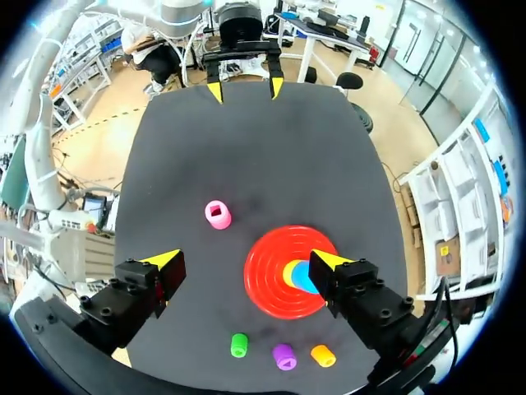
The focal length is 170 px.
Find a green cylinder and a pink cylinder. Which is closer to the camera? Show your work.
Green cylinder: pixel (240, 341), depth ≈ 21.4 cm
Pink cylinder: pixel (218, 216), depth ≈ 26.4 cm
Compare the depths: 21.4 < 26.4
Closer to the camera: green cylinder
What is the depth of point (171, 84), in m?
1.658
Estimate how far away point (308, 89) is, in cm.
47.4
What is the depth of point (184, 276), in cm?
10.1
